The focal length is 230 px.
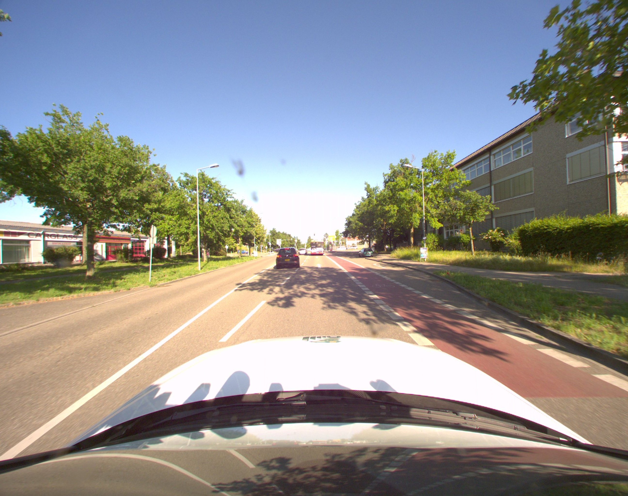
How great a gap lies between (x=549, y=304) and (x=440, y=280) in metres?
5.92

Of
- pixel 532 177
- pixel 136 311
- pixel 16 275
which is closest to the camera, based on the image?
pixel 136 311

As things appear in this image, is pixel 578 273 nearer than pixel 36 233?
Yes

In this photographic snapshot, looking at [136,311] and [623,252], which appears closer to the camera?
[136,311]

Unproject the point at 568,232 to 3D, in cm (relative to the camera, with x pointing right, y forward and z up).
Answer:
(1390, 1309, 77)

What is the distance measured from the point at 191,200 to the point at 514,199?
3227 cm

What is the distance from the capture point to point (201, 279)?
1380 cm

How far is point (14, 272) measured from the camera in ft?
53.4

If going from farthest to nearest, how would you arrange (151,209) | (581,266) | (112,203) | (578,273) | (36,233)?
(36,233)
(151,209)
(112,203)
(581,266)
(578,273)

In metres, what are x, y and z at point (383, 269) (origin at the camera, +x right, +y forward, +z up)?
(4.43, 15.98, -1.56)

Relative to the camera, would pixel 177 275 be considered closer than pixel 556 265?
No

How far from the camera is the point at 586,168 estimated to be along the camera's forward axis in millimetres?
17732

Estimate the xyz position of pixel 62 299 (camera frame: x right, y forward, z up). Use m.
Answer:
(-9.40, 8.63, -1.93)

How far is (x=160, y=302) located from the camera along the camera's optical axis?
25.0ft

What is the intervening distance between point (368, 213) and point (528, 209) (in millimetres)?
20152

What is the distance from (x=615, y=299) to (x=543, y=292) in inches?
49.2

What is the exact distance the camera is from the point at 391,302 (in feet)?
21.7

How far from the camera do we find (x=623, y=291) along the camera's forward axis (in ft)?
21.2

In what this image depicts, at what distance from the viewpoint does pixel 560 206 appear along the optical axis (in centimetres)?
1959

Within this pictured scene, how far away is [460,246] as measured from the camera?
30.5 meters

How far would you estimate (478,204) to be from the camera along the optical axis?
56.9 ft

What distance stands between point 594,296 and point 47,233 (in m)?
44.3

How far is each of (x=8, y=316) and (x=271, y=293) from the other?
23.2 feet
